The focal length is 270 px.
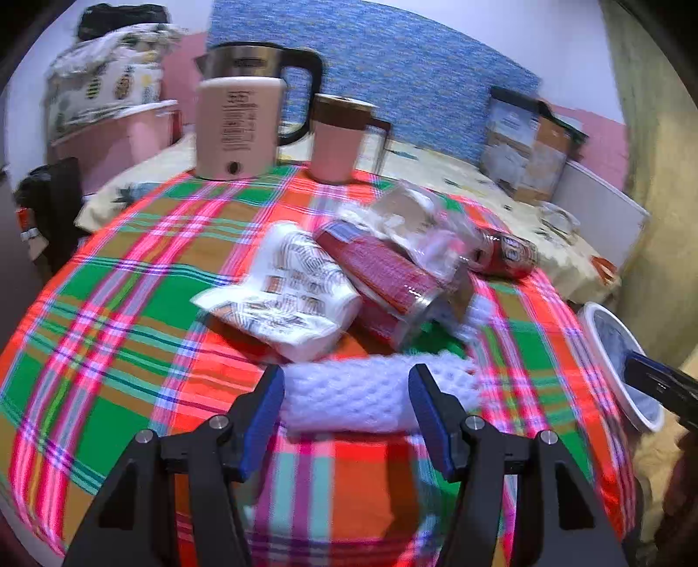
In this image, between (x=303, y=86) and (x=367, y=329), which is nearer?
(x=367, y=329)

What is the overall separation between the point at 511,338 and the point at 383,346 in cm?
12.7

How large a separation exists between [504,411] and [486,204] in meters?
0.84

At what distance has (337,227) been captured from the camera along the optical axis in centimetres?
17.5

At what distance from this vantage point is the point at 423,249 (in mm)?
178

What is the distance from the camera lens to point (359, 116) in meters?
0.31

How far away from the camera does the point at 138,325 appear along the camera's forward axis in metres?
0.14

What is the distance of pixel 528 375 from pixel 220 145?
0.45 metres

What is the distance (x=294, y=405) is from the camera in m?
0.11

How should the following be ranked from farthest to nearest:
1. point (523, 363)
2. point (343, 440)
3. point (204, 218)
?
point (204, 218) → point (523, 363) → point (343, 440)

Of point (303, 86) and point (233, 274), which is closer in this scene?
point (233, 274)

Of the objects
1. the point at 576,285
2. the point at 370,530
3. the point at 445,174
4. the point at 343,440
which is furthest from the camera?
the point at 445,174

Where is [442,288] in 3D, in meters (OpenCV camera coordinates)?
(0.059, -0.008, 0.155)

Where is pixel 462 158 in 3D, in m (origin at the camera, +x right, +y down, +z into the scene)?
(0.710, -0.859, 1.359)

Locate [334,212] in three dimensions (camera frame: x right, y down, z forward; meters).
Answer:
(-0.013, -0.104, 0.306)

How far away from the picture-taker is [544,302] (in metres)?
0.26

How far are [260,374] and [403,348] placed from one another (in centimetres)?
8.8

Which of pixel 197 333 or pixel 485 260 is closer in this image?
pixel 197 333

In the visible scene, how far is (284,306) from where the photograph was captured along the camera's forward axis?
15.4cm

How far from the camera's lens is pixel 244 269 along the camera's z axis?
20.0cm

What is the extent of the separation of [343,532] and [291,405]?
0.07 meters

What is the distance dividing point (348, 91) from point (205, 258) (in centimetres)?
138.3

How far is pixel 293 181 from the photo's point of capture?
1.185 ft
